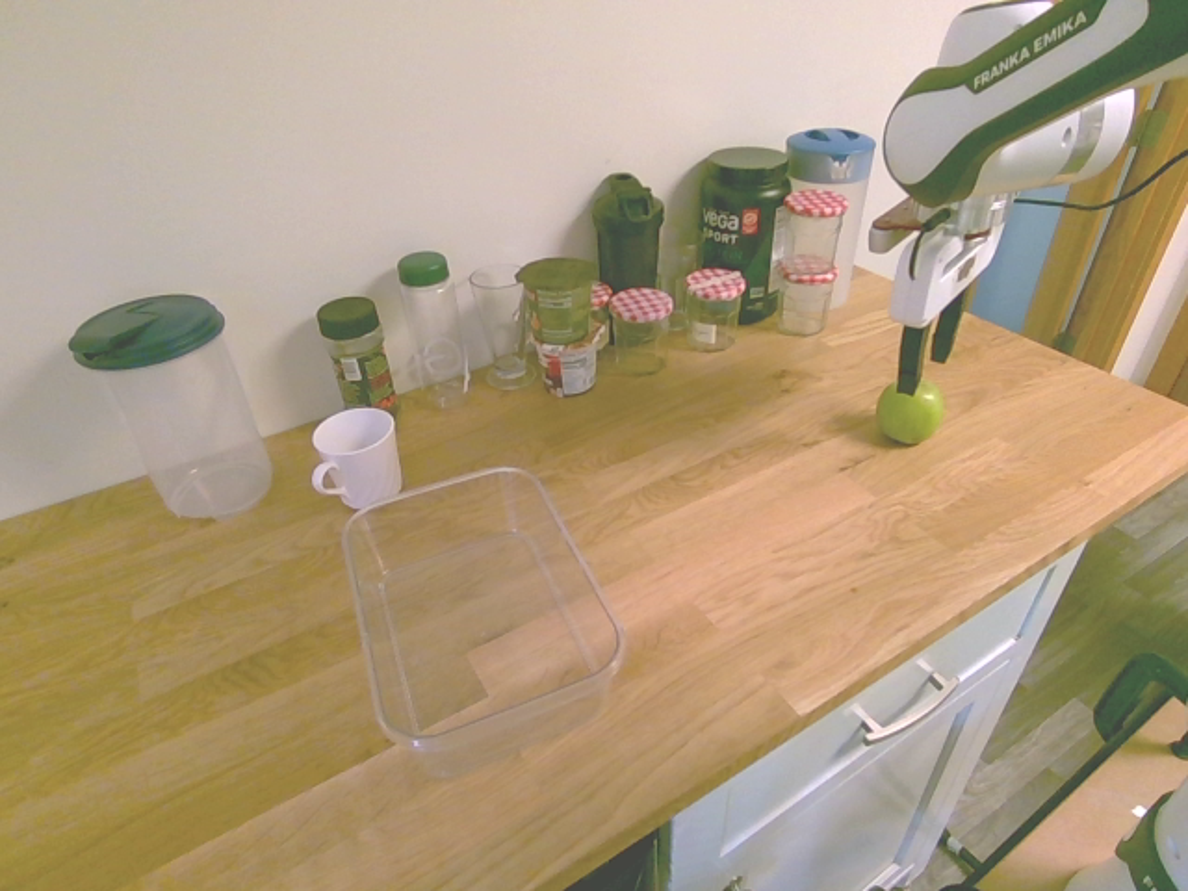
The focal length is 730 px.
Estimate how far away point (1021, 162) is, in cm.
52.9
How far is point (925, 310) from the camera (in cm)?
65.9
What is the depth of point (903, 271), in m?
0.66
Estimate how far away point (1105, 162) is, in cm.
54.9
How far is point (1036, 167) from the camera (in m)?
0.54
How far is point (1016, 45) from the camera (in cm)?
45.4
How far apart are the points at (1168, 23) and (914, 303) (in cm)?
29.7
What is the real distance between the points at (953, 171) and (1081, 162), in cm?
10.8
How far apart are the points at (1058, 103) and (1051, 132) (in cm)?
9.5
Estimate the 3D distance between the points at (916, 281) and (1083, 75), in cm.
24.0
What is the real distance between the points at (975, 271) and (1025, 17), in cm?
24.0
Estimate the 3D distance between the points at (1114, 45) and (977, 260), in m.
0.34
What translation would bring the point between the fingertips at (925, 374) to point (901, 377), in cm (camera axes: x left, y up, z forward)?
4.0, -0.7, -3.3
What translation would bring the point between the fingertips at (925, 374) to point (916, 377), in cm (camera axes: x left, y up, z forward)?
3.0, -0.8, -4.5
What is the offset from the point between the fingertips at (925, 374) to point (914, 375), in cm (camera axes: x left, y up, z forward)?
3.2, -0.6, -4.5
